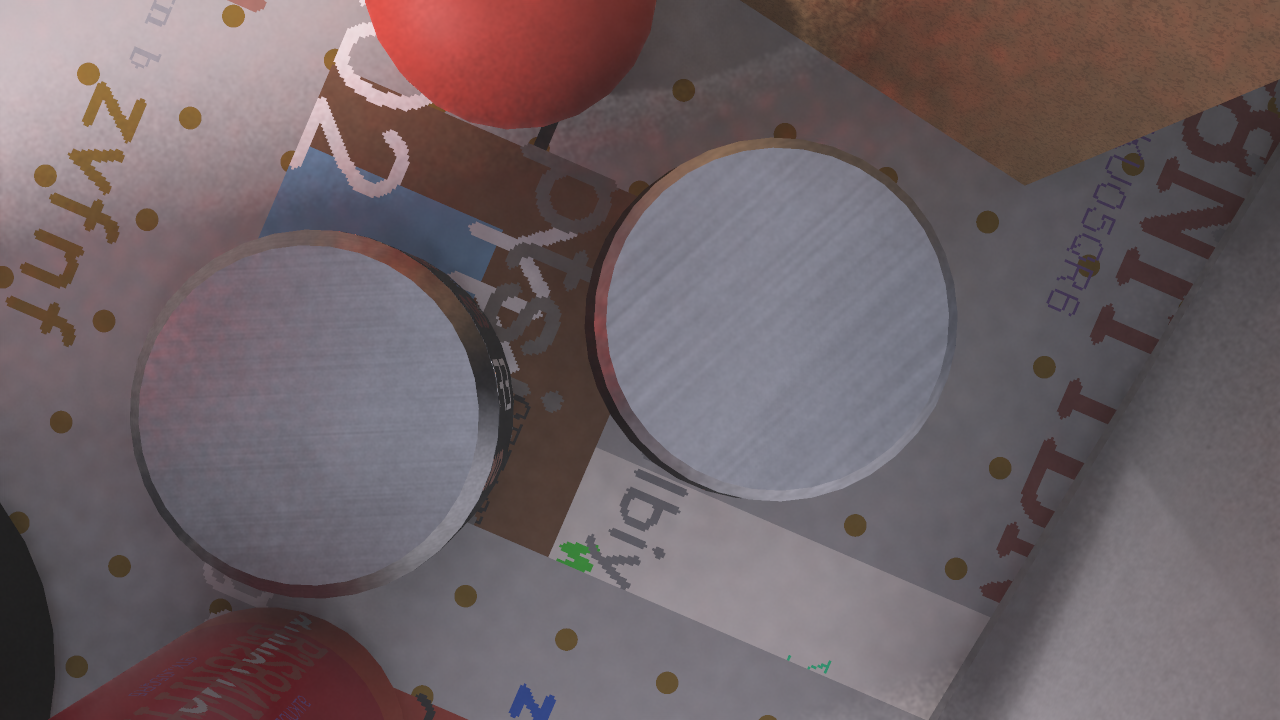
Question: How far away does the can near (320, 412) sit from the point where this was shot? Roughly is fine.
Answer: 9 inches

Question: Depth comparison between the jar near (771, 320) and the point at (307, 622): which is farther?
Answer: the point at (307, 622)

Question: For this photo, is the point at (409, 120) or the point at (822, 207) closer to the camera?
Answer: the point at (822, 207)

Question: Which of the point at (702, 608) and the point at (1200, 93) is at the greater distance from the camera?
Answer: the point at (702, 608)

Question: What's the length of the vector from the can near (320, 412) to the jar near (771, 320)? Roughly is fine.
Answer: 5 inches

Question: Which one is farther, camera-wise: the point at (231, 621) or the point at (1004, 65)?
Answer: the point at (231, 621)

